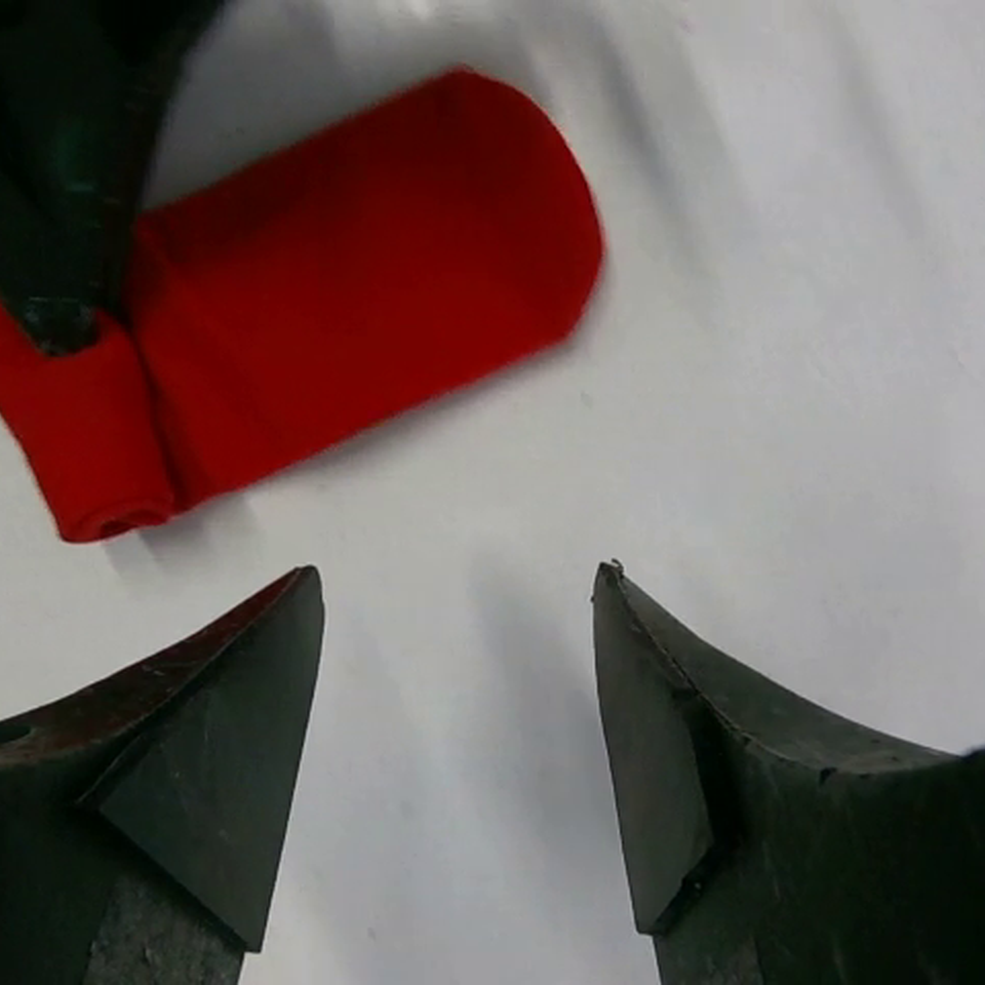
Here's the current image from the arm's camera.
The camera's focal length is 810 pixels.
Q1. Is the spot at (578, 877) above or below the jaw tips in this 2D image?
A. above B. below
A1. B

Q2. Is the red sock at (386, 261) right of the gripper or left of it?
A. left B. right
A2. A

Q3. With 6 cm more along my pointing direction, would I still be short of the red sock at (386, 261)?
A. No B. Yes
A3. B

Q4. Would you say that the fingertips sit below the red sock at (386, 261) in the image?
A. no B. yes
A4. B

